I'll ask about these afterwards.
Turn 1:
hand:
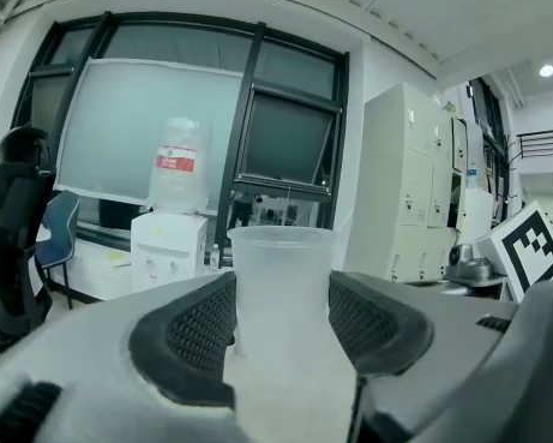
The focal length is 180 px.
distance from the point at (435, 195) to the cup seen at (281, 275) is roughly 137.9 cm
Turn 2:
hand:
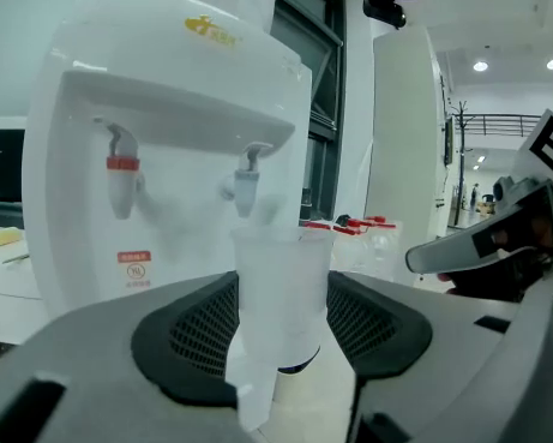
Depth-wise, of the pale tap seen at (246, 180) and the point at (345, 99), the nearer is the pale tap seen at (246, 180).
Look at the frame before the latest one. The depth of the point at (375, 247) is 106.5 cm.
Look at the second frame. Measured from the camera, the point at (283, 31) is 84.6 cm away.
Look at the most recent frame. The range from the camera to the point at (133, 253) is 16.2 cm.
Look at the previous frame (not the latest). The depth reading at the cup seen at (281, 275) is 9.0 cm.
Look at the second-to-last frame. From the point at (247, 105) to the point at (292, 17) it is 94.9 cm.
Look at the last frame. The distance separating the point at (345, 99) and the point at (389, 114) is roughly 38.9 cm.
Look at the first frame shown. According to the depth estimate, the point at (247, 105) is 123.2 cm from the camera.
